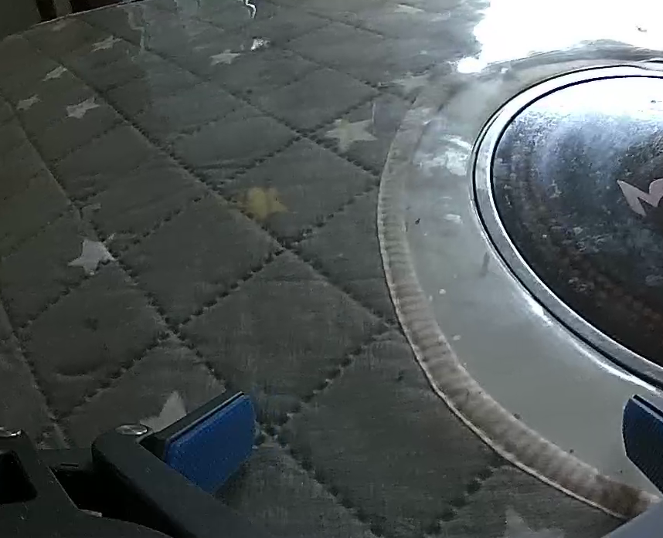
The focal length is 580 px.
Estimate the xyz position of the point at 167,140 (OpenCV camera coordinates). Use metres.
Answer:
(-0.089, -0.067, 0.295)

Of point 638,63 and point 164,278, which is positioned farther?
point 638,63

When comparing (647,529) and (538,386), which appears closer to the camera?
(647,529)

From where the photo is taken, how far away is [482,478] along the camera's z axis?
0.476 feet

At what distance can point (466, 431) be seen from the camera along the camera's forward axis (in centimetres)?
15.7

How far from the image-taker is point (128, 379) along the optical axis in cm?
18.7

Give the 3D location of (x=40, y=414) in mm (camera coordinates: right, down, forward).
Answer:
(-105, 50, 181)

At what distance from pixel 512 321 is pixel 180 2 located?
439mm

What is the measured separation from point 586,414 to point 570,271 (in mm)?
61

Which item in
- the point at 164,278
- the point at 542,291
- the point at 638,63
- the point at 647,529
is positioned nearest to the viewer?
the point at 647,529

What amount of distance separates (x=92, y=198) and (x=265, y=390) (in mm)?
151

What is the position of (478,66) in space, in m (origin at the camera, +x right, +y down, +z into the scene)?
(0.082, -0.118, 0.312)

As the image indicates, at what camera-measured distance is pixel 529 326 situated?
7.20 inches

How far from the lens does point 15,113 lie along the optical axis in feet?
1.194

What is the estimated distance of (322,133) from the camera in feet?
0.912

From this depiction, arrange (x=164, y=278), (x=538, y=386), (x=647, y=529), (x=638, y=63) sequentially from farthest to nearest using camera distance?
(x=638, y=63), (x=164, y=278), (x=538, y=386), (x=647, y=529)

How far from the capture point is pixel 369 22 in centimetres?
37.5

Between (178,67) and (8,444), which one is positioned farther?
(178,67)

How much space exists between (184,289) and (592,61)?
0.880ft

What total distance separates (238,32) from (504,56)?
0.636 ft

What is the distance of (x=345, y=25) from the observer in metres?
0.379

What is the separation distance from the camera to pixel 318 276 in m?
0.208

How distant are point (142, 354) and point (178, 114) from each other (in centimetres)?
16.9
